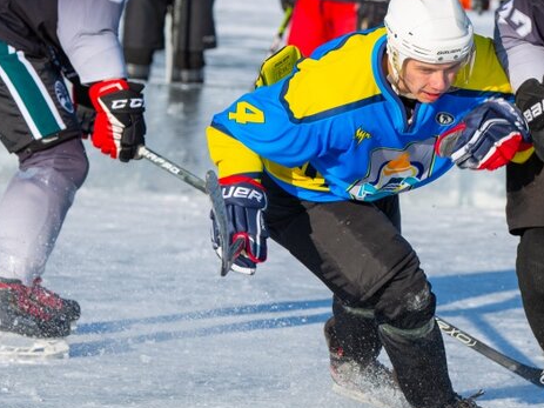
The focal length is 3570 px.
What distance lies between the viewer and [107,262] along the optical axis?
10.6 metres

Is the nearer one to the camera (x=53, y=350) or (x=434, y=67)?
(x=434, y=67)

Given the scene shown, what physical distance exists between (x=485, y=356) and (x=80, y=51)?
3.79 ft

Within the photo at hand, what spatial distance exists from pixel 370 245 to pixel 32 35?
5.17 ft

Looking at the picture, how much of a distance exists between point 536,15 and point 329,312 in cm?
248

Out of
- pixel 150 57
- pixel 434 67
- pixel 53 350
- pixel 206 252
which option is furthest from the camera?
pixel 150 57

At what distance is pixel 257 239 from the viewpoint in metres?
6.75

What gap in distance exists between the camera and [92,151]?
12.7 metres

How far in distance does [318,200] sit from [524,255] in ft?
1.43

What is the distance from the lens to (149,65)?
48.4 ft

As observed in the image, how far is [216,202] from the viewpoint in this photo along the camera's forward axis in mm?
7128

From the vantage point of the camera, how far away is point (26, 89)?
27.3 ft

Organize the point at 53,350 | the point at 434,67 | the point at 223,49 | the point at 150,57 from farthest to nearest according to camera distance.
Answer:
the point at 223,49 > the point at 150,57 > the point at 53,350 > the point at 434,67

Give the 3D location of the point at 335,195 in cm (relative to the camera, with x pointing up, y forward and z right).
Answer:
(2, 724, 13)

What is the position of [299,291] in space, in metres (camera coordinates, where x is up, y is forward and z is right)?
(-0.24, 10.05, 0.08)

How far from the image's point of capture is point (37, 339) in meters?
8.32

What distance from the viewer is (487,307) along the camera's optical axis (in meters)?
9.87

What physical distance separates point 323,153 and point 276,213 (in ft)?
1.36

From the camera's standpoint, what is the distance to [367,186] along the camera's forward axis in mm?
7245

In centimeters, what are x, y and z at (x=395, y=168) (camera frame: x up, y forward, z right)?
(7, 721, 25)

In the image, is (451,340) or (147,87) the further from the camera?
(147,87)

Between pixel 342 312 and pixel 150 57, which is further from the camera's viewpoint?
pixel 150 57

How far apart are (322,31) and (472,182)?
1.89 meters
